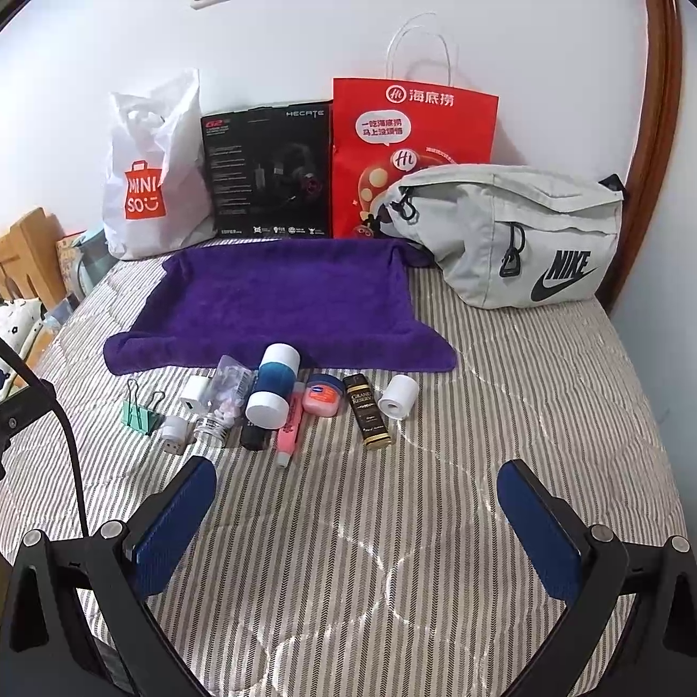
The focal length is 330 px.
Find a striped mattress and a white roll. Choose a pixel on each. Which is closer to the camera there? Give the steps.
Striped mattress: pixel (349, 570), depth: about 21.0 cm
White roll: pixel (399, 395), depth: about 28.8 cm
Depths: 21.0 < 28.8
Closer: striped mattress
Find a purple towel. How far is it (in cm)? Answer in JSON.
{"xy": [331, 298], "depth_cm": 41.0}
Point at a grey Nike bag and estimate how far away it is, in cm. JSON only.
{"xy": [510, 236], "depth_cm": 33.4}
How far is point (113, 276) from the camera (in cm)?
47.7
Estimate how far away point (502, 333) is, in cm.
38.4
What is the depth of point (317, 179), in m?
0.45
